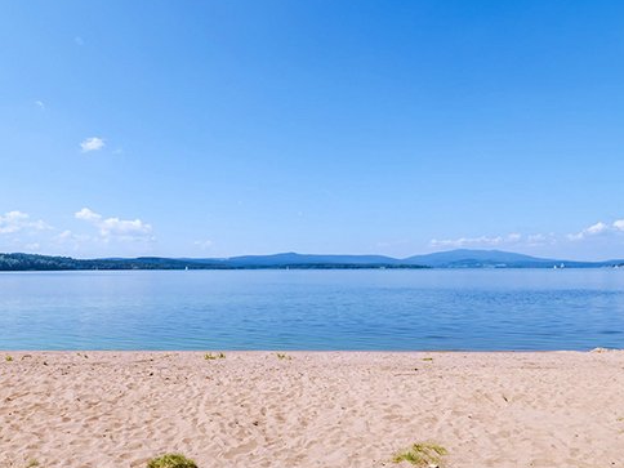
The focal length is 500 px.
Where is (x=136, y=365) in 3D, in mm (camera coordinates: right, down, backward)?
(-6332, 4722, -17922)

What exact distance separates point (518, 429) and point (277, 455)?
15.8ft

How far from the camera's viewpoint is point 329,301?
59813 millimetres

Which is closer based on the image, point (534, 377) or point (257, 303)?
point (534, 377)

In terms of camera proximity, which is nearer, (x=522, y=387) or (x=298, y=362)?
(x=522, y=387)

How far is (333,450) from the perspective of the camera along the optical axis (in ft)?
28.9

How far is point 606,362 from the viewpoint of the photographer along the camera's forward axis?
18.7 meters

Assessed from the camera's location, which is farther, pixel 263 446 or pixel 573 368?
pixel 573 368

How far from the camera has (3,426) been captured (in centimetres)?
977

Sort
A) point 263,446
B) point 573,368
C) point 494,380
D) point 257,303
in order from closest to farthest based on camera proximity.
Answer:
point 263,446 < point 494,380 < point 573,368 < point 257,303

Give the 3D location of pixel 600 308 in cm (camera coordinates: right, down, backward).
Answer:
(2714, 706, -4821)

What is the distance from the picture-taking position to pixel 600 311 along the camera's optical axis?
45762 mm

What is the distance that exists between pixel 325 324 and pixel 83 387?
82.4 ft

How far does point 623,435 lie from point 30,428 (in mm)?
11277

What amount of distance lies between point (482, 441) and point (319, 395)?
4.74 m

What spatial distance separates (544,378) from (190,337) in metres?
21.0

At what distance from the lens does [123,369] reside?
1645 cm

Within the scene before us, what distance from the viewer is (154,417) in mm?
10730

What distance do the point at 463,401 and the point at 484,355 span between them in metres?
10.2

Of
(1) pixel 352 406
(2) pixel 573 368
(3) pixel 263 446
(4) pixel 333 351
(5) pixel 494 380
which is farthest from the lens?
(4) pixel 333 351

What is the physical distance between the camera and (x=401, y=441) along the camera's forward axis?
9.28 metres

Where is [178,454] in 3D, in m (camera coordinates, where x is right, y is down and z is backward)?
(-2.22, 3.66, -8.33)

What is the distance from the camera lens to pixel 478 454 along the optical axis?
339 inches
